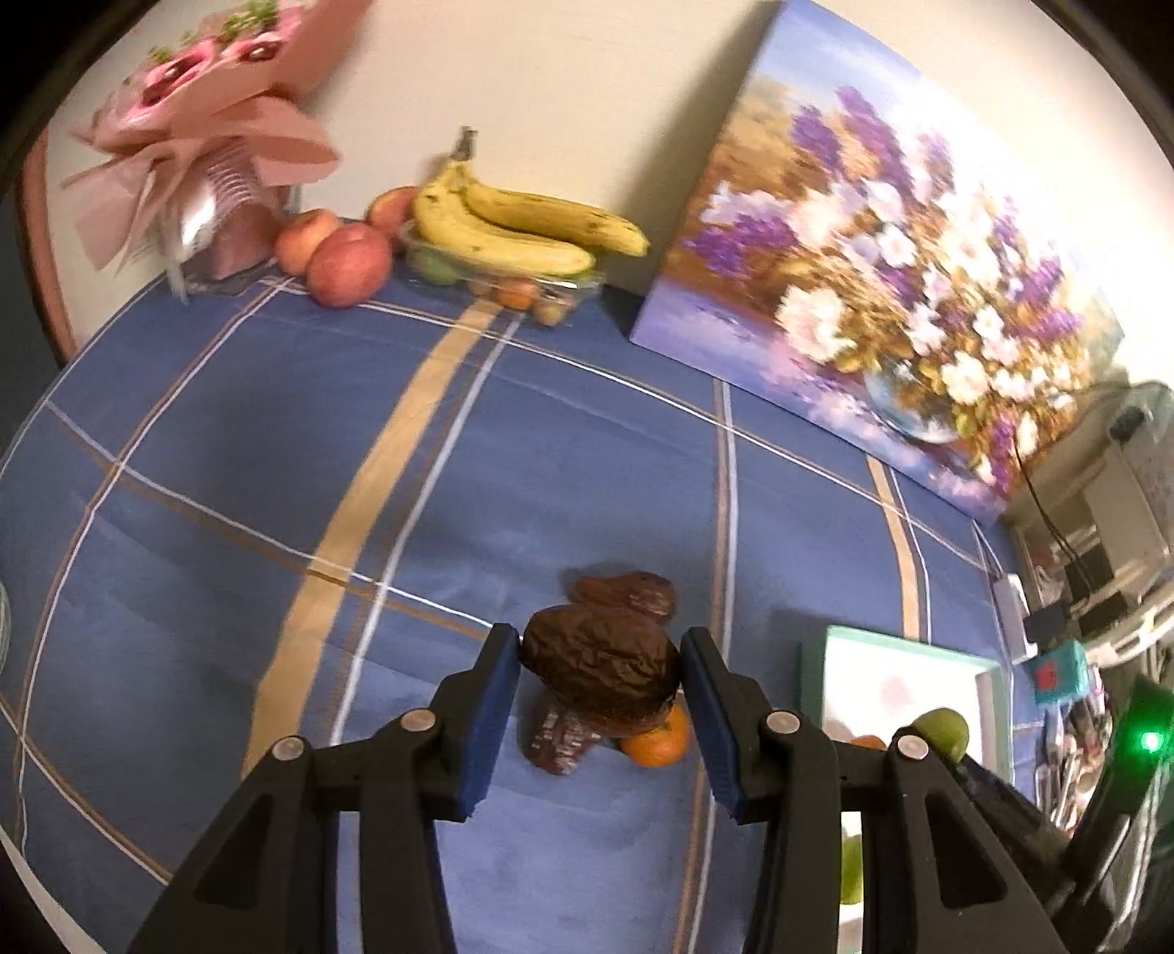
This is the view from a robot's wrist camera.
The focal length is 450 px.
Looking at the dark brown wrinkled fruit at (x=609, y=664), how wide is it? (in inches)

1.7 inches

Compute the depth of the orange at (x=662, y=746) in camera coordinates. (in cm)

19.8 centimeters

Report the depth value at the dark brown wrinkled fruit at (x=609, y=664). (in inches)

4.2 inches

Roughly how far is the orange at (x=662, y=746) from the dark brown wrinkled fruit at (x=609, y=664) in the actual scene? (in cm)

12.2 centimeters

